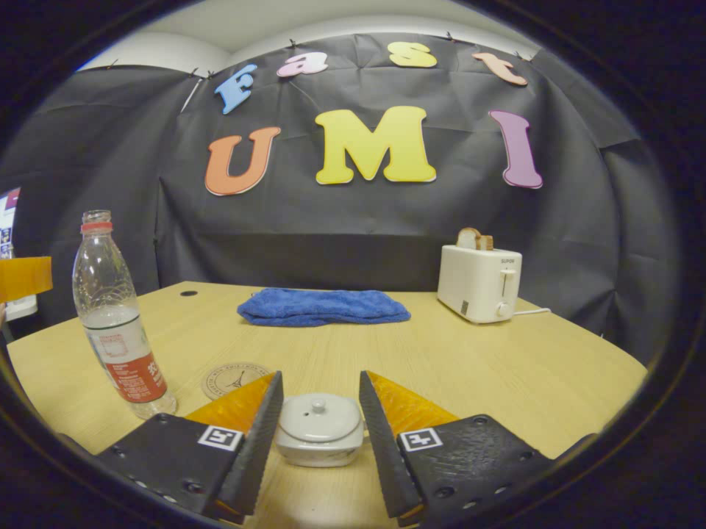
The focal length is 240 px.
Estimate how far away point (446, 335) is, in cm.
36.9
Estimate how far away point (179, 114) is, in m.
0.74
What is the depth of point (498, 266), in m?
0.36
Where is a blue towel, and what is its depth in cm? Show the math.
Location: (279, 307)
Edge pixels: (239, 306), (406, 310)
Span in the image = sqrt((406 - 239)^2 + (310 - 306)^2) = 167 px
True span ≈ 33.8 cm
Depth = focal length * true span / span in the image = 240 * 33.8 / 167 = 48.6 cm
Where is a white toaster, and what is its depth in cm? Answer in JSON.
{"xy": [479, 278], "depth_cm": 38.6}
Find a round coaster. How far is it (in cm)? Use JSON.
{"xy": [230, 375], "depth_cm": 24.8}
